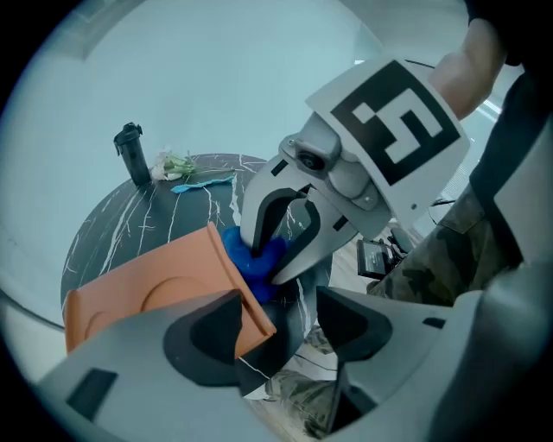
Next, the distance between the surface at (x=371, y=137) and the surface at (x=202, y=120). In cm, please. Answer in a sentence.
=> The Euclidean distance from the surface at (x=371, y=137) to the surface at (x=202, y=120) measures 114.4 cm.
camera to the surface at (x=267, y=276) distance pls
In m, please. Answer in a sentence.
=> The camera is separated from the surface at (x=267, y=276) by 0.132 m.
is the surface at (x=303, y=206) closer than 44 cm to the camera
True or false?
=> true
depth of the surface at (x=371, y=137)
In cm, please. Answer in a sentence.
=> The surface at (x=371, y=137) lies at roughly 6.3 cm from the camera.
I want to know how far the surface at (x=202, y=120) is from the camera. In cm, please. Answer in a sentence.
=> The surface at (x=202, y=120) lies at roughly 73.1 cm from the camera.
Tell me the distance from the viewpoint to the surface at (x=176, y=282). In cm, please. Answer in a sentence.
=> From the lens, the surface at (x=176, y=282) is about 10.2 cm away.
